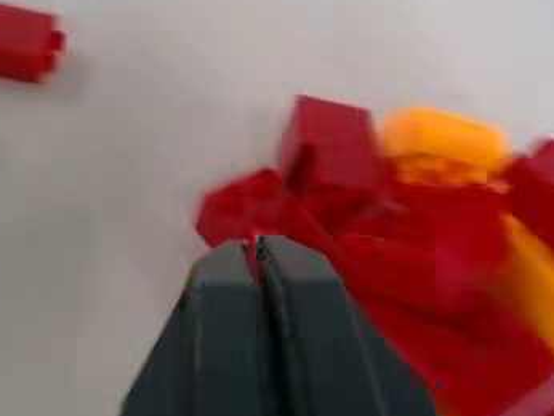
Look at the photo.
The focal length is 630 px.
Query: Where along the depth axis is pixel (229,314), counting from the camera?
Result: 7.0 cm.
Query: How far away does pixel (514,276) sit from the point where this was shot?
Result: 20.6 cm.
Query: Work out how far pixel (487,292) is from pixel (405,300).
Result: 2.7 cm.
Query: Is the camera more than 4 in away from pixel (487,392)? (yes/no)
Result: Yes.
